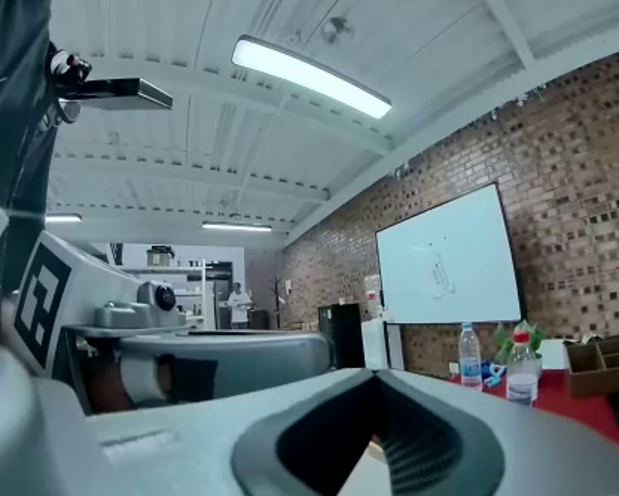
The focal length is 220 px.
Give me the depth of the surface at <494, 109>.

1.285 meters

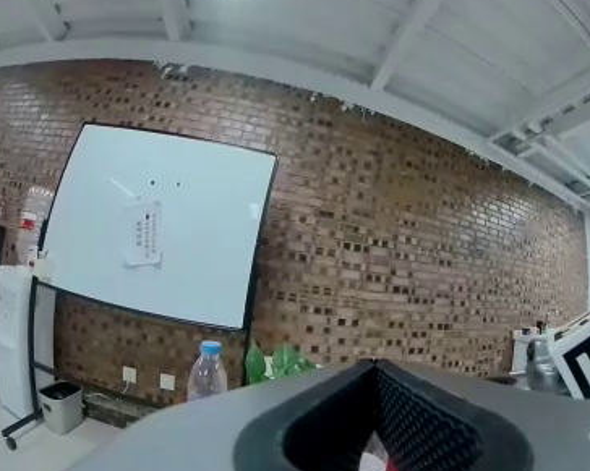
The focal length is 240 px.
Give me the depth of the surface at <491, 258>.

1.647 meters

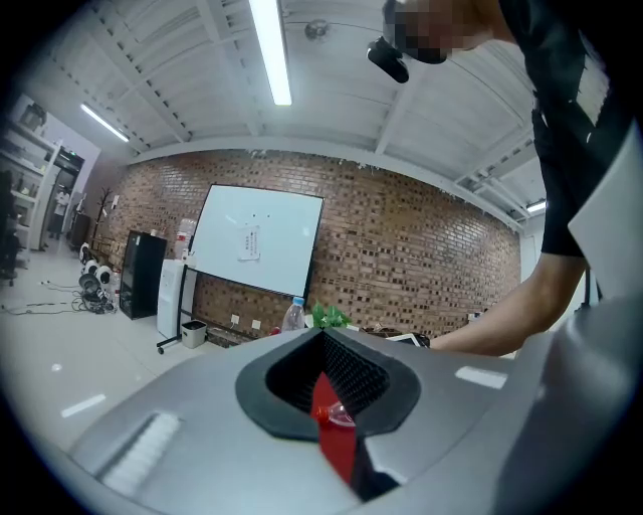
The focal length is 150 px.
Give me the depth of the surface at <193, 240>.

1.253 meters

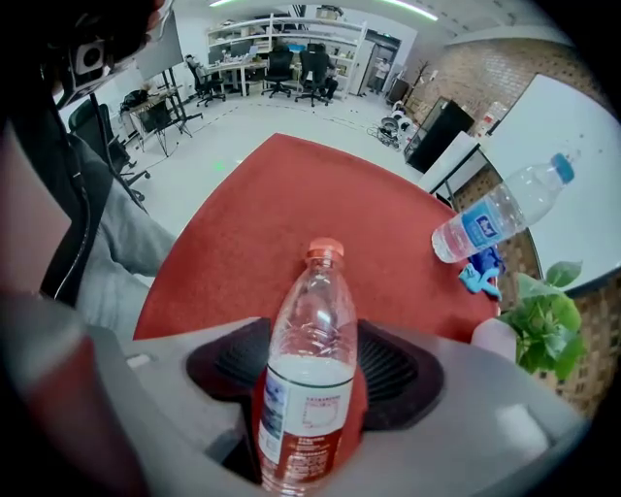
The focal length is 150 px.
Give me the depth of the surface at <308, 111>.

2.005 meters

